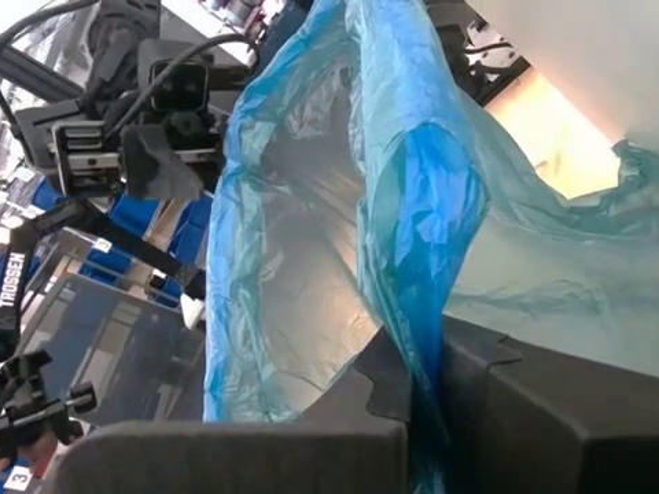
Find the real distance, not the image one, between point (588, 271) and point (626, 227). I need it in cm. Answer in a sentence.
The distance from point (588, 271) to point (626, 227) is 5 cm.
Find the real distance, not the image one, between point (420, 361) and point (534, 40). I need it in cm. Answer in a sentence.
The distance from point (420, 361) to point (534, 40) is 29 cm.
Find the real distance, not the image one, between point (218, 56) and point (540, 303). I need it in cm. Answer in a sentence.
The distance from point (218, 56) to point (540, 303) is 33 cm.
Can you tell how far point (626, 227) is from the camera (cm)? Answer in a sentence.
The camera is separated from point (626, 227) by 31 cm.
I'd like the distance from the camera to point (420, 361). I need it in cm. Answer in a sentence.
The estimated depth of point (420, 361) from the camera is 8 cm.
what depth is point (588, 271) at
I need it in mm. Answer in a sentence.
The depth of point (588, 271) is 303 mm.
